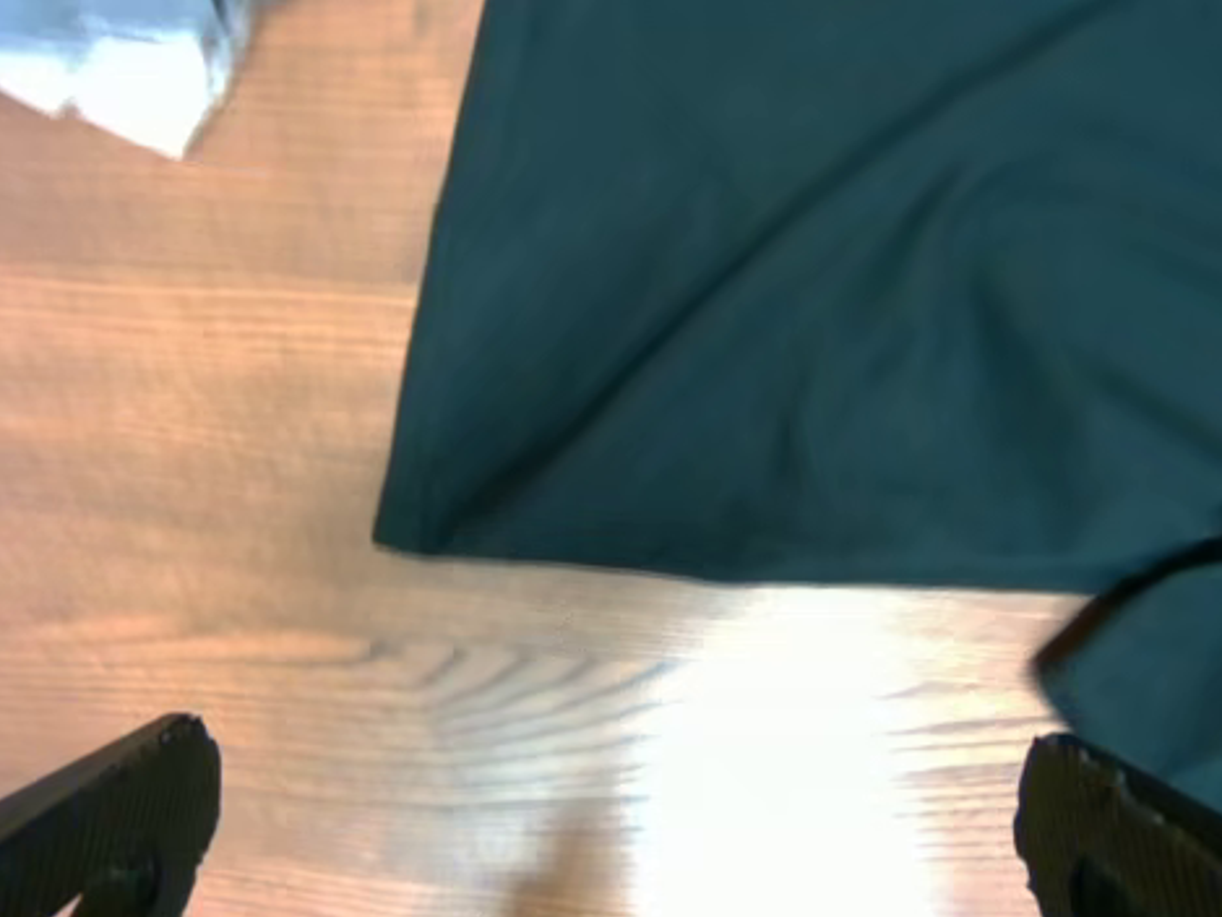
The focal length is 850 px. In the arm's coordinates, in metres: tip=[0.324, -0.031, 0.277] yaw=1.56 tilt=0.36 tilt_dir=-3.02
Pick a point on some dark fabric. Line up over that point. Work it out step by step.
Dark fabric: pixel (941, 282)
Going straight down, the gripper lands at: (652, 477)
Error right in the picture ≈ 0.123 m
Error up in the picture ≈ 0.086 m
Picture right, in the arm's axes = (cos(yaw), sin(yaw)) = (cos(1.56), sin(1.56)) = (0.011, 1.000)
Picture up, in the arm's axes = (-sin(yaw), cos(yaw)) = (-1.000, 0.011)
Move = error right · picture right + error up · picture up = 0.123 · (0.011, 1.000) + 0.086 · (-1.000, 0.011) = (-0.085, 0.124) m
Target = tip + move = (0.324, -0.031) + (-0.085, 0.124) = (0.239, 0.093) m
Distance to move = √((-0.085)² + 0.124²) = 0.150 m
Lined up before moving (within 0.02 m)? 0.150 ≥ 0.02, so no
